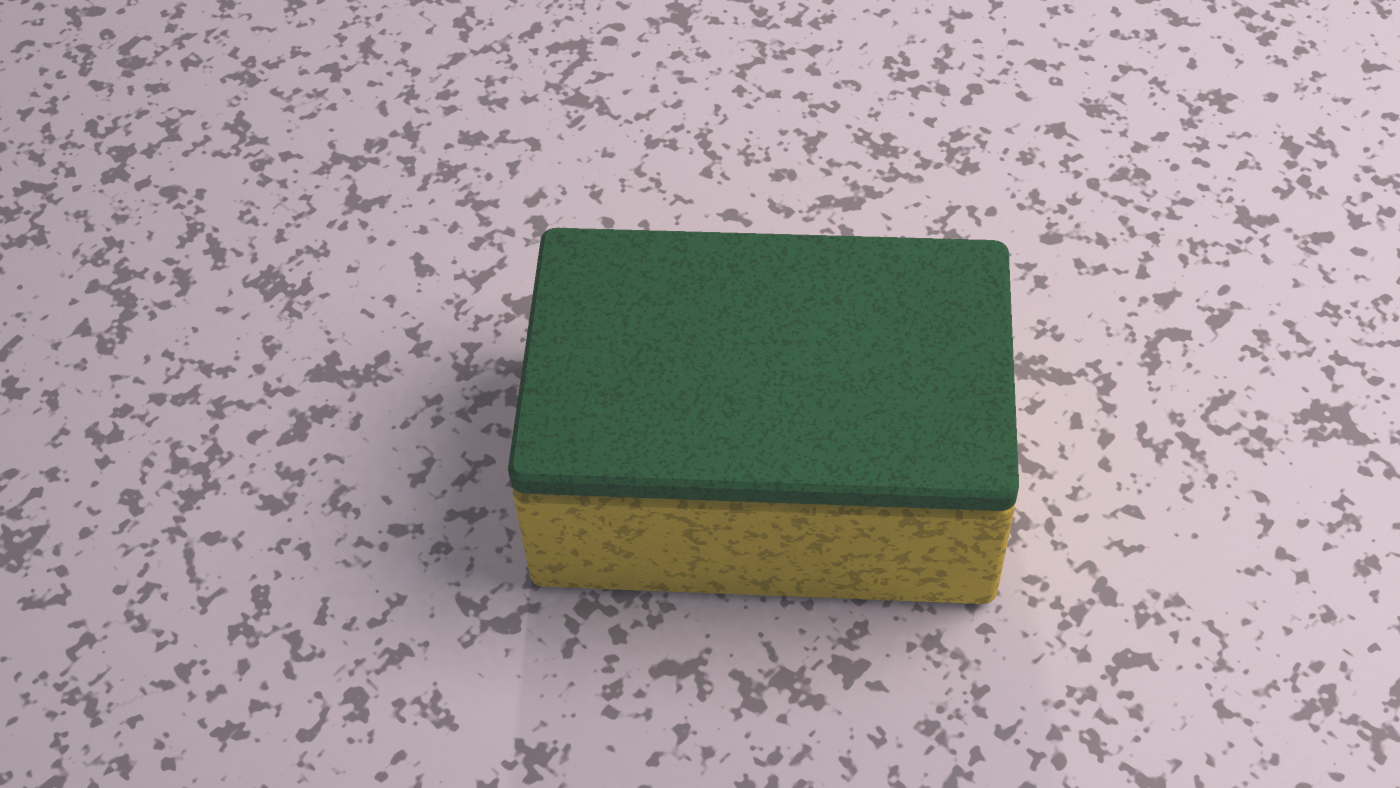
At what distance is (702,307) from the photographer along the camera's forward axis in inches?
13.50

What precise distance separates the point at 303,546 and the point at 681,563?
0.08m

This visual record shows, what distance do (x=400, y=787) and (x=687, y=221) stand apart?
140mm

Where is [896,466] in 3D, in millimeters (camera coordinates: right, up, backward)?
(34, -12, -322)

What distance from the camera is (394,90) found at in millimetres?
433

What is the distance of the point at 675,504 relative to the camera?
32.7cm

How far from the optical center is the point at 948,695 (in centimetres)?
34.0

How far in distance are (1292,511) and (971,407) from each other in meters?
0.08

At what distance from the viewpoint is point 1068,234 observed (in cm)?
40.2

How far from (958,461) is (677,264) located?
66mm

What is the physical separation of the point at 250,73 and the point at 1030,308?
0.19 meters

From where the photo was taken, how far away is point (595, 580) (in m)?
0.35

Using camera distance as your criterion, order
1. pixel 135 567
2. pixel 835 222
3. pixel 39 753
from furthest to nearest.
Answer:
pixel 835 222
pixel 135 567
pixel 39 753

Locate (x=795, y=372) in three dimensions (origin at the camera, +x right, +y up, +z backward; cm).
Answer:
(1.7, 0.4, -33.4)

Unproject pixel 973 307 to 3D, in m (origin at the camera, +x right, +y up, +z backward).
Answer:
(0.050, 0.016, -0.341)

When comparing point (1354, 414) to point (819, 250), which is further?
point (1354, 414)

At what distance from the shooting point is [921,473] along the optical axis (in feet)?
1.05

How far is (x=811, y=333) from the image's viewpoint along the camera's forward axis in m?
0.34

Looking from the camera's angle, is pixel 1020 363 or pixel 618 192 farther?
pixel 618 192

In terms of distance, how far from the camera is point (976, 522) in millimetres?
325

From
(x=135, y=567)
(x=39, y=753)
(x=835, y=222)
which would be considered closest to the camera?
(x=39, y=753)

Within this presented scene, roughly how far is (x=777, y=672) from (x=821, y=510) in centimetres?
3.6
